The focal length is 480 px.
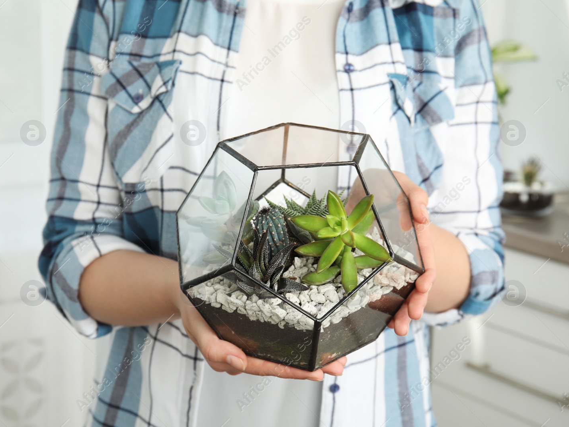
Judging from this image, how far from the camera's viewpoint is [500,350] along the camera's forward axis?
1323mm

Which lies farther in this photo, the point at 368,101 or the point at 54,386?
the point at 54,386

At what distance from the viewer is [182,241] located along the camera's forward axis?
41 cm

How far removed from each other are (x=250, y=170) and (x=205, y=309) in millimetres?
126

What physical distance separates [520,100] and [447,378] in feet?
3.20

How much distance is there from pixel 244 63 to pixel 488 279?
422mm

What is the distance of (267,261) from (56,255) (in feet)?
1.25

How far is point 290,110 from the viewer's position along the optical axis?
596mm

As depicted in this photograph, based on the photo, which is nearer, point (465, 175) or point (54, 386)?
point (465, 175)

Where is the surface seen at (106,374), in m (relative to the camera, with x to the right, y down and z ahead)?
(-0.26, 0.23, 0.69)

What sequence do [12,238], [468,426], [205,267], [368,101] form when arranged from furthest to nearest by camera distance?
[468,426]
[12,238]
[368,101]
[205,267]

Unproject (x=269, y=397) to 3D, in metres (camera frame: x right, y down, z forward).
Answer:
(-0.02, 0.23, 0.59)

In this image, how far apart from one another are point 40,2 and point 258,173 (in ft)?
3.24

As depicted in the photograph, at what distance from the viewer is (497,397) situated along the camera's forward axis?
4.36 ft

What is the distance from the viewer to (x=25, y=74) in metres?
1.15

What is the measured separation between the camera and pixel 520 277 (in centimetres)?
127

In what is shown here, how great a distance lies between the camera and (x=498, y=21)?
5.66 feet

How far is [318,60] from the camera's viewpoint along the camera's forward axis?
613 mm

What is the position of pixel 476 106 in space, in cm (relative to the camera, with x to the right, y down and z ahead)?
(26, -15, 65)

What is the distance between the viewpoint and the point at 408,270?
1.36 feet

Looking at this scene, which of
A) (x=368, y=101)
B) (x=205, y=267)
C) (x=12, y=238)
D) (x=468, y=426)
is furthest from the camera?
(x=468, y=426)

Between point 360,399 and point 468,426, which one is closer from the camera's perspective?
point 360,399

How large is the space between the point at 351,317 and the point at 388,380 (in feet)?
0.99
